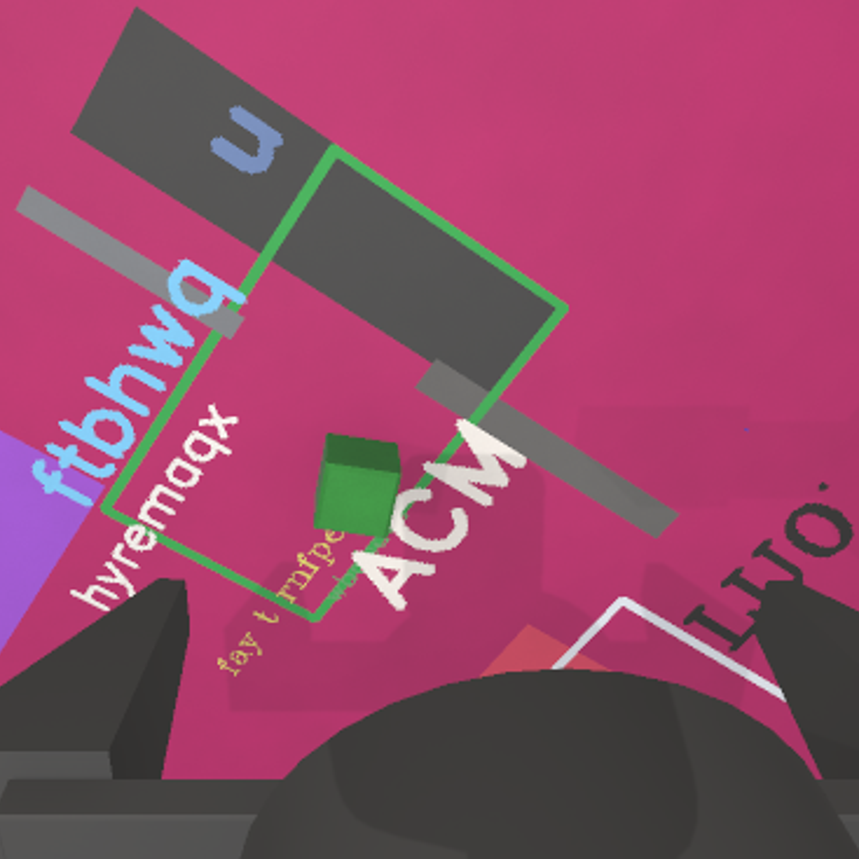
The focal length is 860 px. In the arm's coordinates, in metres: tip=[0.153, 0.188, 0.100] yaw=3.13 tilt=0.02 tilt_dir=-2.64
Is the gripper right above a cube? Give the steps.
Cube: at (356, 485)
Spot straight below the gripper: (415, 353)
Gap right in the image ≈ -0.019 m
Gap up in the image ≈ -0.033 m
Image right, in the arm's axes = (cos(yaw), sin(yaw)) = (cos(3.13), sin(3.13)) = (-1.000, 0.012)
Image up, in the arm's axes = (-sin(yaw), cos(yaw)) = (-0.012, -1.000)
Move = gap right * image right + gap up * image up = -0.019 * (-1.000, 0.012) + (-0.033) * (-0.012, -1.000) = (0.019, 0.033) m
Goal = tip + move = (0.153, 0.188) + (0.019, 0.033) = (0.172, 0.221) m
Distance to move = sqrt(0.019^2 + 0.033^2) = 0.038 m
Lined up (within 0.02 m)? 0.038 >= 0.02, so no
